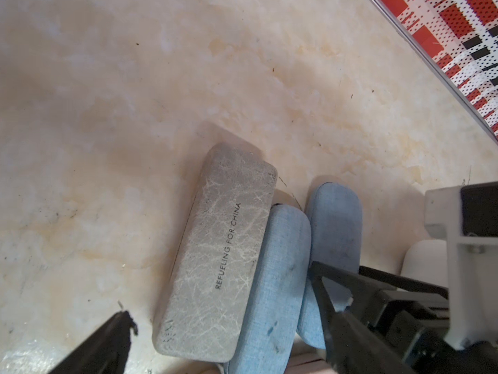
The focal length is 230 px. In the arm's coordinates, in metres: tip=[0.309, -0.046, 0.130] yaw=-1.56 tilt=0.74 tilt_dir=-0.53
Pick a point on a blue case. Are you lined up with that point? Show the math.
Blue case: pixel (254, 368)
Where the gripper would land if lowered straight down: (180, 284)
Error right in the image ≈ 0.064 m
Error up in the image ≈ -0.069 m
Image right, in the arm's axes = (cos(yaw), sin(yaw)) = (cos(-1.56), sin(-1.56)) = (0.011, -1.000)
Image up, in the arm's axes = (-sin(yaw), cos(yaw)) = (1.000, 0.011)
Move = error right · image right + error up · image up = 0.064 · (0.011, -1.000) + (-0.069) · (1.000, 0.011) = (-0.068, -0.065) m
Target = tip + move = (0.309, -0.046) + (-0.068, -0.065) = (0.241, -0.111) m
Length of the move = √((-0.068)² + (-0.065)²) = 0.094 m
Lined up (within 0.02 m)? 0.094 ≥ 0.02, so no
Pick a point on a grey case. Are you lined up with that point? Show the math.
Grey case: pixel (200, 312)
Where the gripper would land if lowered straight down: (180, 284)
Error right in the image ≈ 0.016 m
Error up in the image ≈ -0.021 m
Image right, in the arm's axes = (cos(yaw), sin(yaw)) = (cos(-1.56), sin(-1.56)) = (0.011, -1.000)
Image up, in the arm's axes = (-sin(yaw), cos(yaw)) = (1.000, 0.011)
Move = error right · image right + error up · image up = 0.016 · (0.011, -1.000) + (-0.021) · (1.000, 0.011) = (-0.021, -0.016) m
Target = tip + move = (0.309, -0.046) + (-0.021, -0.016) = (0.288, -0.062) m
Length of the move = √((-0.021)² + (-0.016)²) = 0.026 m
Lined up (within 0.02 m)? 0.026 ≥ 0.02, so no
